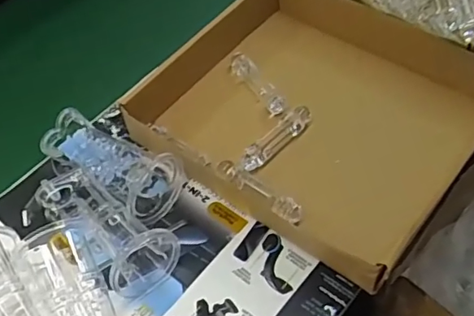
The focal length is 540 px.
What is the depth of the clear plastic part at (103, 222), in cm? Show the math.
Opposite edges: (57, 176), (158, 285)
Actual size: about 13.7 cm
Size in the image = sqrt((158 - 57)^2 + (285 - 176)^2) = 149 px
Distance from the camera = focal length * actual size / size in the image = 540 * 13.7 / 149 = 49.7 cm
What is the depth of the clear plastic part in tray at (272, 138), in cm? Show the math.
Opposite edges: (242, 168), (309, 110)
Actual size: about 9.2 cm
Size in the image = sqrt((309 - 242)^2 + (168 - 110)^2) = 89 px
Distance from the camera = focal length * actual size / size in the image = 540 * 9.2 / 89 = 55.8 cm
